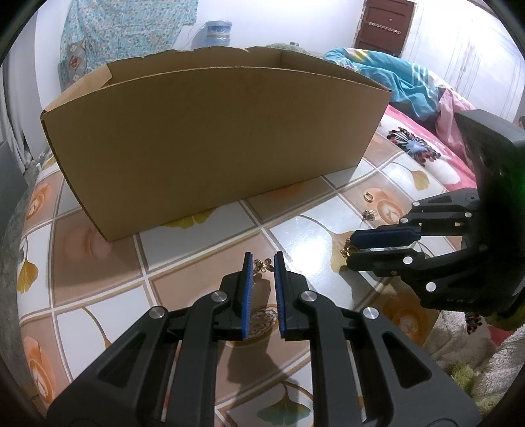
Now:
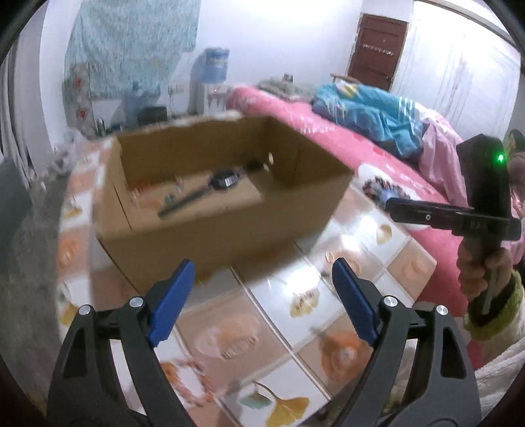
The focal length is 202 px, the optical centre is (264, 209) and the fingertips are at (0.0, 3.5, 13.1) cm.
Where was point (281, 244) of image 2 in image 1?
[306, 177]
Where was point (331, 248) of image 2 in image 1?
[368, 187]
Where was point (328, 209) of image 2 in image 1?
[364, 134]
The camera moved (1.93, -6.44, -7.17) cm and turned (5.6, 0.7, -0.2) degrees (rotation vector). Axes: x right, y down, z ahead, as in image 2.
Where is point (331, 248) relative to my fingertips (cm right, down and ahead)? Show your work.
Match in image 1: (368, 187)
Lens distortion: too large to triangulate
Depth by eye: about 29.5 cm
Right of the camera: about 10.4 cm
Down from the camera: about 6.0 cm
Offset = (right, down, depth) - fingertips = (10.4, 6.0, 29.5) - (0.0, 3.5, 13.1) = (10.4, 2.5, 16.4) cm
Between the fingers? no
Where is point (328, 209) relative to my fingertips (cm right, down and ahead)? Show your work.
Match in image 1: (364, 134)
Lens distortion: too large to triangulate
Depth by eye: about 28.0 cm
Right of the camera: about 9.3 cm
Down from the camera: about 0.1 cm
Offset = (right, down, depth) - fingertips = (9.3, 0.1, 28.0) - (0.0, 3.5, 13.1) = (9.3, -3.4, 14.9) cm
Between the fingers? no
